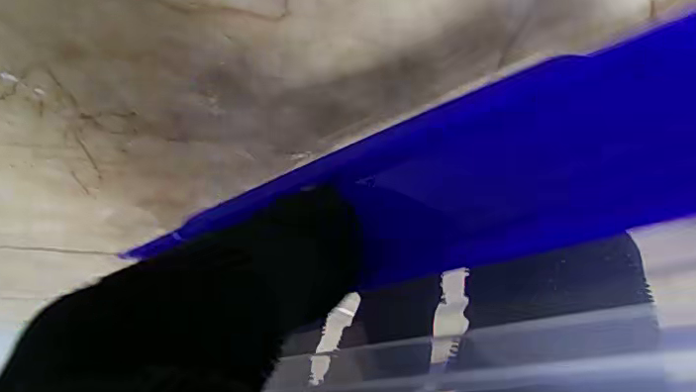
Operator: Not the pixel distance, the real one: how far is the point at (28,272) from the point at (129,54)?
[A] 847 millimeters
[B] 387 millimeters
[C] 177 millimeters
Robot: C
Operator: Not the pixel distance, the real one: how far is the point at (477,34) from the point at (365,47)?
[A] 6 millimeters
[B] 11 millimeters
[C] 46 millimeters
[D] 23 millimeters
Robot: D
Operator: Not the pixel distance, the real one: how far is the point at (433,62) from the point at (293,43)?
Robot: 30 millimeters
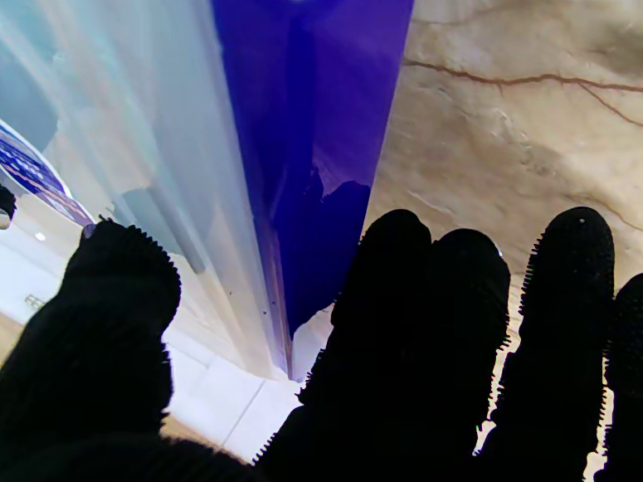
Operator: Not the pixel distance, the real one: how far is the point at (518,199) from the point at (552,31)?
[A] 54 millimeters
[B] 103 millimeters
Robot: A
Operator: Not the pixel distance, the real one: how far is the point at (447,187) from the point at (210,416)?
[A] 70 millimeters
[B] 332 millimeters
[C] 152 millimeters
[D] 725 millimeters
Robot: B
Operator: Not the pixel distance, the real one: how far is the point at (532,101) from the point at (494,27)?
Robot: 20 millimeters
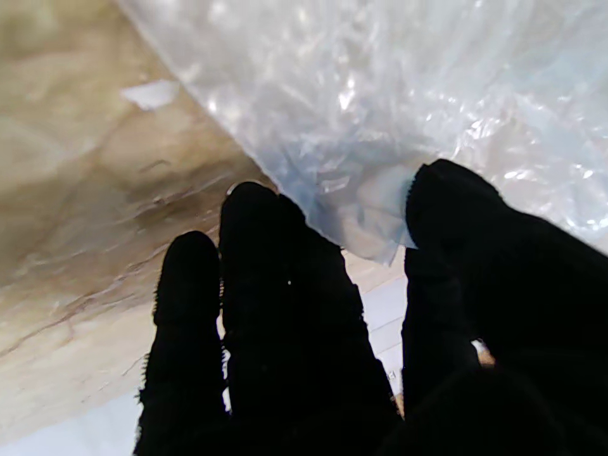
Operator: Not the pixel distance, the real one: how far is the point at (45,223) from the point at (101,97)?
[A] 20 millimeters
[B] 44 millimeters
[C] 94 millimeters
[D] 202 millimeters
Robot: B
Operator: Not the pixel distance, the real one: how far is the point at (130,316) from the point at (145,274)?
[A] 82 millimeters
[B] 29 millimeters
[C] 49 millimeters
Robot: C
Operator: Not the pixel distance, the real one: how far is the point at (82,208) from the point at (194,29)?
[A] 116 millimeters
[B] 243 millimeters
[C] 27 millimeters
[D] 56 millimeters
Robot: D
